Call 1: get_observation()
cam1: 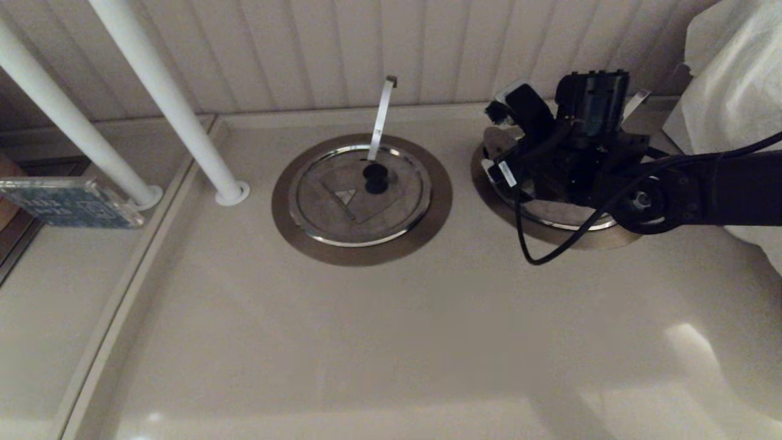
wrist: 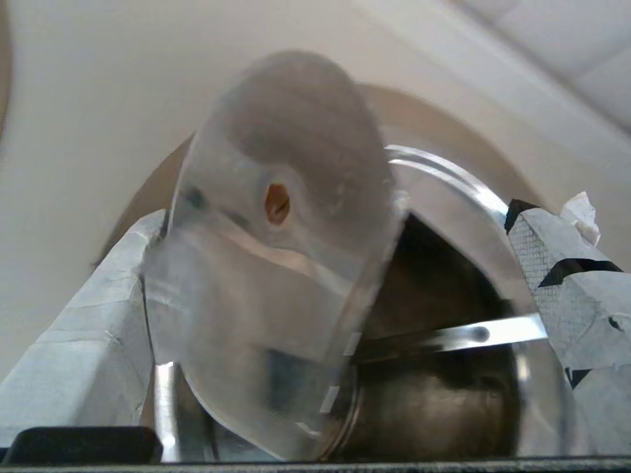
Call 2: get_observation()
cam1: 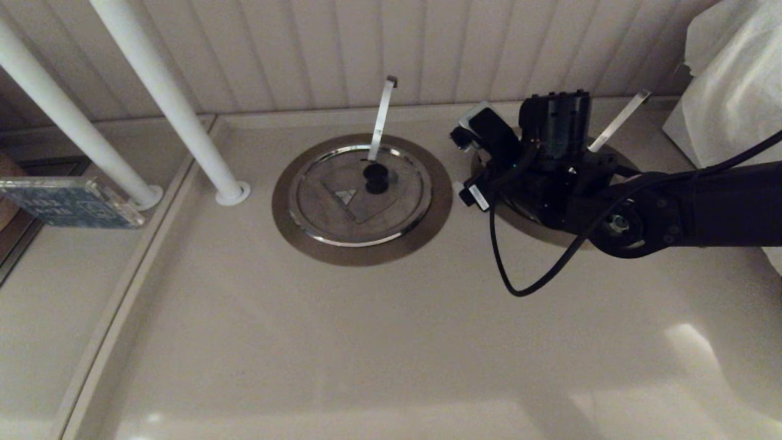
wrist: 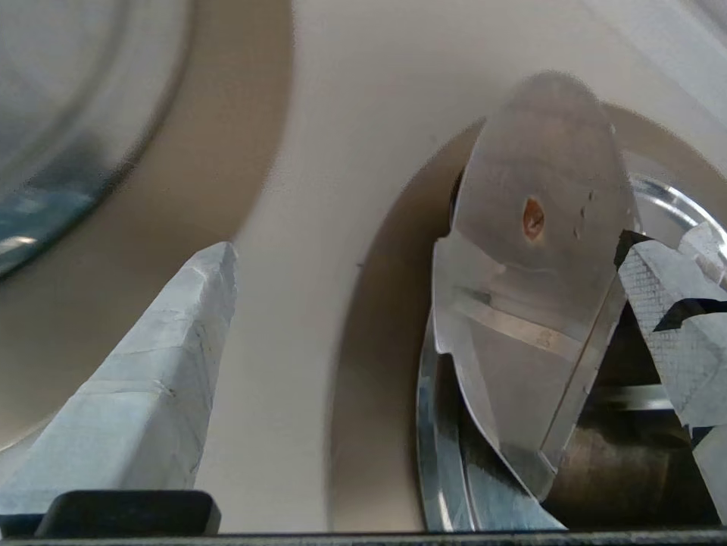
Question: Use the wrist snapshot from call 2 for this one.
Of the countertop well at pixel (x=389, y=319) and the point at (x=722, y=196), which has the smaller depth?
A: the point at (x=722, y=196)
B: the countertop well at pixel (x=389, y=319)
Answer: B

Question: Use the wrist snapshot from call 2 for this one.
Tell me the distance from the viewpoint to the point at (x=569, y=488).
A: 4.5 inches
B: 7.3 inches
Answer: B

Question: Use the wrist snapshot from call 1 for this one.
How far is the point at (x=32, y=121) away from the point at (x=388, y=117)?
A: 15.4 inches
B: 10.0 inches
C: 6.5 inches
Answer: C

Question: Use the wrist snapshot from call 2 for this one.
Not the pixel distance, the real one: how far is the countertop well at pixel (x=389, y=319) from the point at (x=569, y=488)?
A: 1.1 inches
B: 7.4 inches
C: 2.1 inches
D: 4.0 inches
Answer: D

